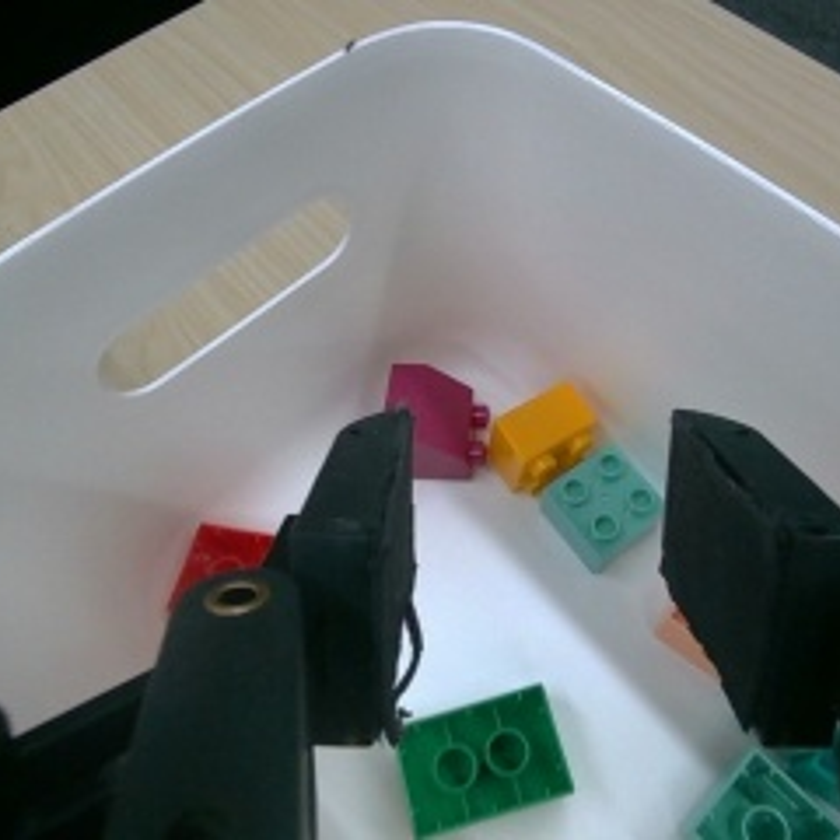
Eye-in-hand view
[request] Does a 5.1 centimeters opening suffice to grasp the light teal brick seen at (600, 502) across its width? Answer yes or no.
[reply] yes
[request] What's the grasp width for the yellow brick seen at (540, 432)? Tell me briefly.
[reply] The width across the yellow brick seen at (540, 432) works out to 3 centimeters.
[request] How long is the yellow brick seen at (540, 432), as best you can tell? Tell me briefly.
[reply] The longest visible dimension of the yellow brick seen at (540, 432) is 4 centimeters.
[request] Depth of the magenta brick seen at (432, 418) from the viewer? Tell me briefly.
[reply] From the viewpoint of this photo, the magenta brick seen at (432, 418) is 26 centimeters away.
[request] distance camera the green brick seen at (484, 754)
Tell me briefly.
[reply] Along the camera's viewing axis, the green brick seen at (484, 754) is 23 centimeters out.
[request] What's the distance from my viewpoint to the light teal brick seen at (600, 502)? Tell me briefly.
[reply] The z-distance from the camera to the light teal brick seen at (600, 502) is 27 centimeters.
